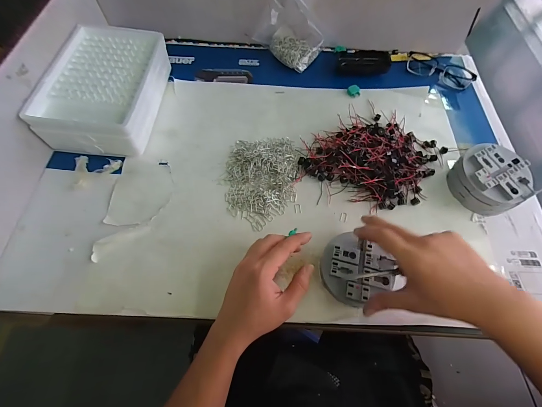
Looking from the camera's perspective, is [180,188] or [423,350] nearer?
[180,188]

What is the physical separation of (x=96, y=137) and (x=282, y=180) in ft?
1.002

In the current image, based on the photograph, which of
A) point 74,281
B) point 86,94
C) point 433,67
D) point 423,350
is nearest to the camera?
point 74,281

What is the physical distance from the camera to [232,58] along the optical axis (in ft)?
1.883

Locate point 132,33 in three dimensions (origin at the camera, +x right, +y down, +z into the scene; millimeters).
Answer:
(-267, -328, 495)

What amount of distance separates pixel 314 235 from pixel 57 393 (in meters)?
1.091

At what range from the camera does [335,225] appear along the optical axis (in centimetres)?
40.6

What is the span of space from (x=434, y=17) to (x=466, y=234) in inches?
17.76

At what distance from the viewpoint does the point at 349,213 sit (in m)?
0.413

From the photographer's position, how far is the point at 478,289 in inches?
10.09

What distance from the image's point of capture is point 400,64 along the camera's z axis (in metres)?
0.572

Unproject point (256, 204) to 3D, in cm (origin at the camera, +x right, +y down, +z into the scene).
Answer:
(-2.4, 0.2, 41.3)

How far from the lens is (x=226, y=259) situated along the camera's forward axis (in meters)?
0.388

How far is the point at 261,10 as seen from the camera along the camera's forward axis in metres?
0.538

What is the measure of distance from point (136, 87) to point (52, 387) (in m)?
1.051

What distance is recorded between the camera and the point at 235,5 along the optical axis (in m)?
0.542

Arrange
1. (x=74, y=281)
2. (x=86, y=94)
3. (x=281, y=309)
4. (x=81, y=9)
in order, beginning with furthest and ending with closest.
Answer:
(x=81, y=9), (x=86, y=94), (x=74, y=281), (x=281, y=309)

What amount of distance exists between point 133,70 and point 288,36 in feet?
1.087

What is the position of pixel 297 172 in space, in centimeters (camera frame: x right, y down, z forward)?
(4.6, -5.3, 44.2)

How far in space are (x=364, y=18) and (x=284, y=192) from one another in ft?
1.403

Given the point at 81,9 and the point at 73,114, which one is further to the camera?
the point at 81,9

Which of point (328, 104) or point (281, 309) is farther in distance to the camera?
point (328, 104)

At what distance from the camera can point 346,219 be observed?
1.342 ft
